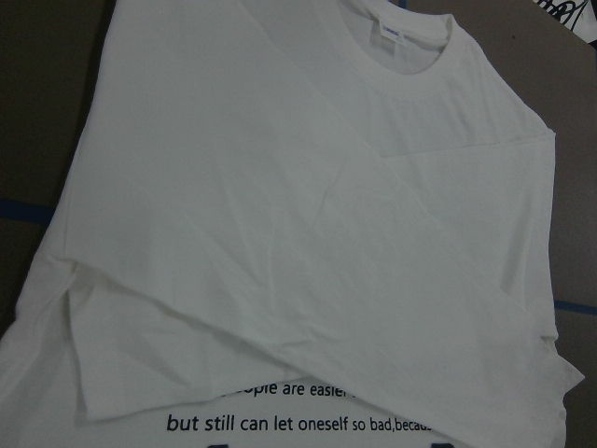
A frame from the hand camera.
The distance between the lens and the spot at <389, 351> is 0.345 m.
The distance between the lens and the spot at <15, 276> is 0.223 m.
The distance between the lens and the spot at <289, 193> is 0.319 m.
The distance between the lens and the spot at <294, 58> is 0.342 m.
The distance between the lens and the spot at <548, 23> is 0.587 m.
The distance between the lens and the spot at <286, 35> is 0.342 m.
